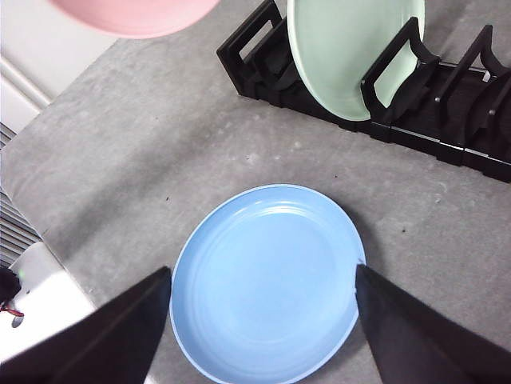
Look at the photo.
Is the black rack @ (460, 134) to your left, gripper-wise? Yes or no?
no
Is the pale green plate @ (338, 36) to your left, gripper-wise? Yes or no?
no
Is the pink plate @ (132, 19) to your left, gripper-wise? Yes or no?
yes
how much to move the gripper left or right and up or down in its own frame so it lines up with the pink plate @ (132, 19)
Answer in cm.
left: 11.6 centimeters / up: 9.8 centimeters
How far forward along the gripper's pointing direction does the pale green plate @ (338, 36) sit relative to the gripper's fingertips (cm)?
roughly 30.3 centimeters
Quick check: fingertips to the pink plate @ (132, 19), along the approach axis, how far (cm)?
roughly 25.2 centimeters
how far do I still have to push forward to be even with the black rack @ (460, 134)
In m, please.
roughly 0.237 meters
